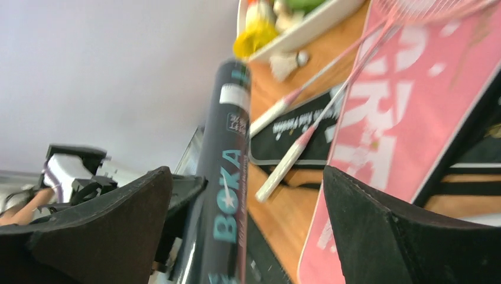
- If the robot exchanged the positions of the white racket handle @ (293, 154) and the black tube, would the black tube appear on the right or left of the white racket handle?
= right
- With the photo rotated by one half turn, is the pink racket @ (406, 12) to the left or right of the black tube?
= left
- To approach the white racket handle from its side facing toward the gripper, should you come in from the right or left, in the camera's view?
= left
- In a 1x2 grid whose cells are indexed by decreasing x, which cell contains the pink racket, column 0 or column 1?
= column 0
- Which is safer from a crop that removes the bottom part of the photo, the white racket handle or the pink racket?
= the pink racket
